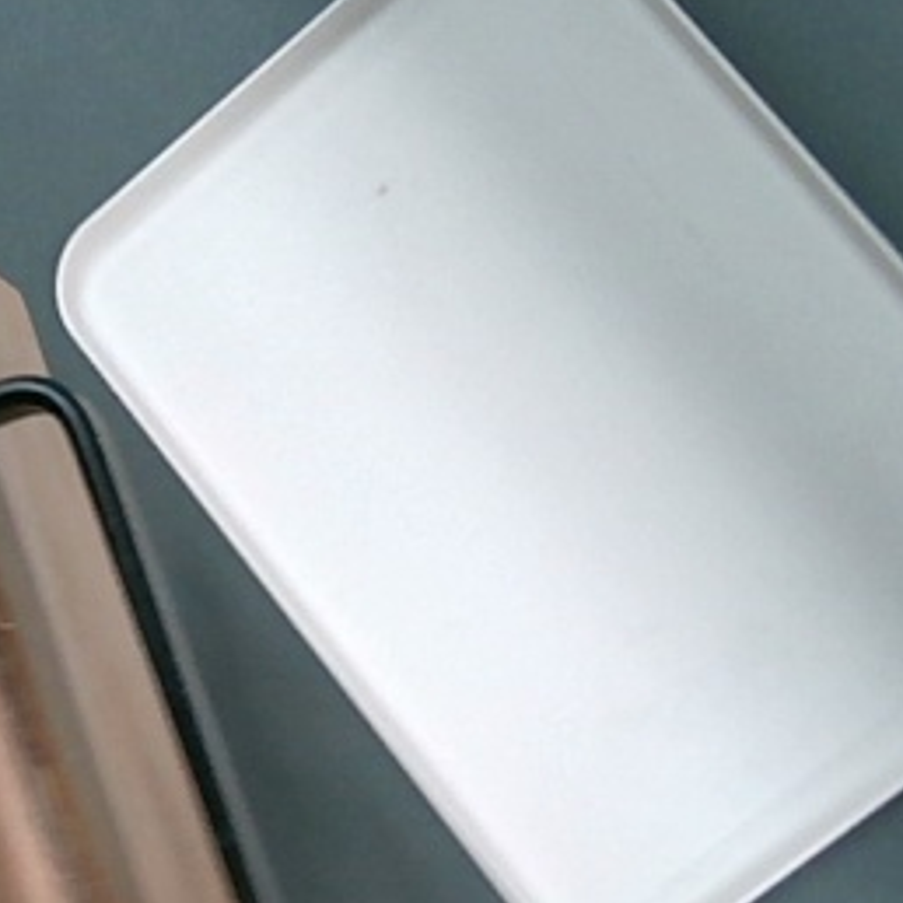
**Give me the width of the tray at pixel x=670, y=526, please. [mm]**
274 millimetres.

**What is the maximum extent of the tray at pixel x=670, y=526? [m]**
0.390 metres.

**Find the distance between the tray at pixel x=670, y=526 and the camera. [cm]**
53.7 centimetres.

